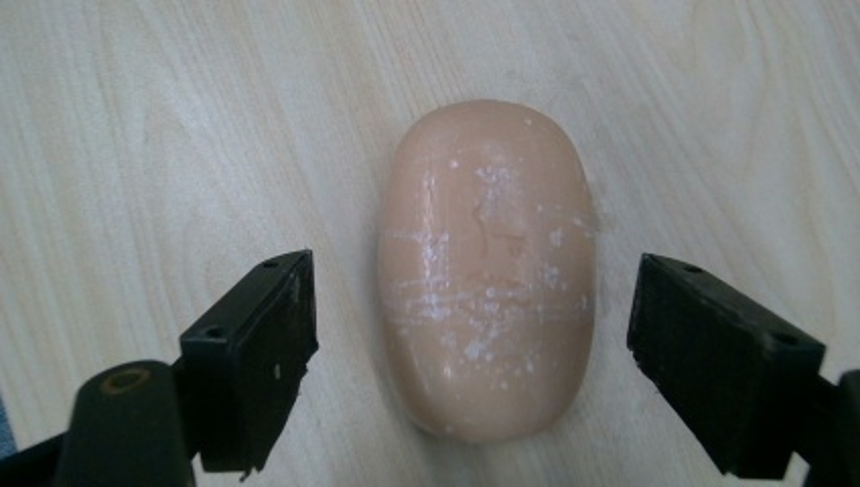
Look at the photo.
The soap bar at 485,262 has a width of 6 centimetres.
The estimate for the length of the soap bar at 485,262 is 9 centimetres.
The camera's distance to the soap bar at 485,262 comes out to 11 centimetres.
